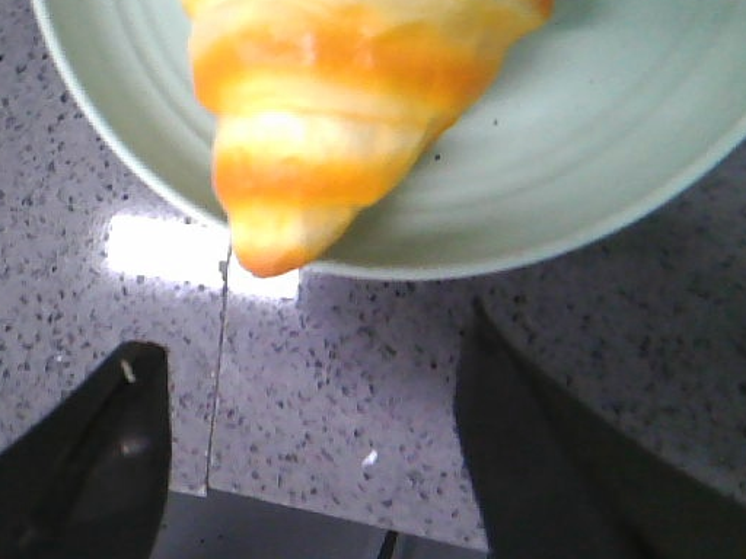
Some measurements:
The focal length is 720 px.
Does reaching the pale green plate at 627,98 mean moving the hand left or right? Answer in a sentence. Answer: For the pale green plate at 627,98, it's right.
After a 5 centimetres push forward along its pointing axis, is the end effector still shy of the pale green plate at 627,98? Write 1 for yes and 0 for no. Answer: 1
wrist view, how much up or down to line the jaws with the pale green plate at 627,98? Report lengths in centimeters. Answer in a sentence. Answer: I'd say 3.1 centimetres up.
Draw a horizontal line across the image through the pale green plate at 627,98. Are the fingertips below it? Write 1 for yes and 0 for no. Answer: 1.
